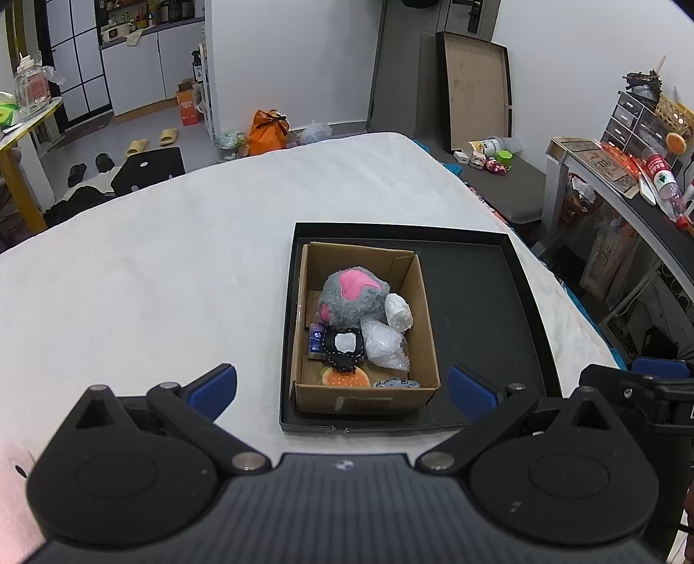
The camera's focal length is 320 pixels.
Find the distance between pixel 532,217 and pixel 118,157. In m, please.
2.166
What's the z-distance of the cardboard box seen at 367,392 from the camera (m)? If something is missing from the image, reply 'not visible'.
0.300
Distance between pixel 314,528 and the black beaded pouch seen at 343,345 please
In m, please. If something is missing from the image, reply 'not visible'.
0.325
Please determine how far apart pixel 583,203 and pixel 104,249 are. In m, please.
1.175
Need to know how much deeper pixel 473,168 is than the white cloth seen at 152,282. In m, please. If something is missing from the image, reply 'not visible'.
0.371
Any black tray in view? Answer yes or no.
yes
